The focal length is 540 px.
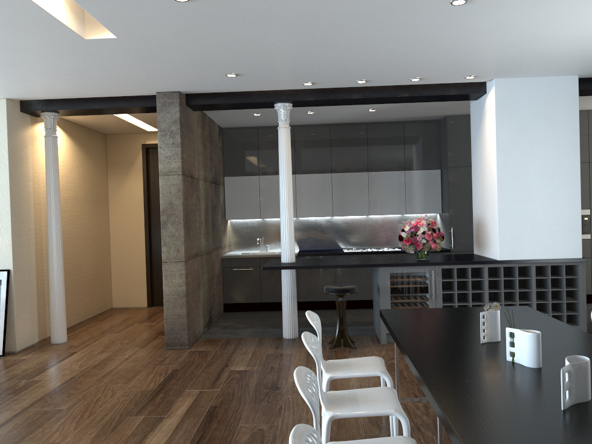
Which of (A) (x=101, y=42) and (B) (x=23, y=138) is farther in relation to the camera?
(B) (x=23, y=138)

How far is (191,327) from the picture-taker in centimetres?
647

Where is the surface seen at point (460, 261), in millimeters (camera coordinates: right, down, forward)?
(1876, 452, 6104)

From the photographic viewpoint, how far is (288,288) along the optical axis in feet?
21.7

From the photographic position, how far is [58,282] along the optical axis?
22.2 feet

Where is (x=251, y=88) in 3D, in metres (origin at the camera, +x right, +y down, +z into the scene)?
(-0.51, -1.54, 6.17)

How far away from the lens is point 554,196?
605 centimetres

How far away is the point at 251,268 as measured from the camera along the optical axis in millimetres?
8495

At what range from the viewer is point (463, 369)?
2685 millimetres

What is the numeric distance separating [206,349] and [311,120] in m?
4.00

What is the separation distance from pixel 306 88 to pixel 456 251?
3.76m

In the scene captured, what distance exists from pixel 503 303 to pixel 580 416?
430 centimetres

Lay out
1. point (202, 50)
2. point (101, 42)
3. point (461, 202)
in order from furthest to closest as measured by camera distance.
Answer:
point (461, 202)
point (202, 50)
point (101, 42)

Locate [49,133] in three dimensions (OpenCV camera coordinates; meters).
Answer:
(-3.09, -1.11, 6.74)

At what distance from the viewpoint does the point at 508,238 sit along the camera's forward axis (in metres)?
6.08

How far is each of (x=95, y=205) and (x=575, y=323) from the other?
713 centimetres

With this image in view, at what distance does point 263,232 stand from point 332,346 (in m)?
3.59

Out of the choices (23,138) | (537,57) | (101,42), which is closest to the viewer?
(101,42)

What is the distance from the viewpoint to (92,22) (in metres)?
4.33

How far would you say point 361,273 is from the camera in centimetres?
842

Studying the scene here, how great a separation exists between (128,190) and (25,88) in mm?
3491

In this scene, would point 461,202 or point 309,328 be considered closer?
point 309,328

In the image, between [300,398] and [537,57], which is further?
[537,57]
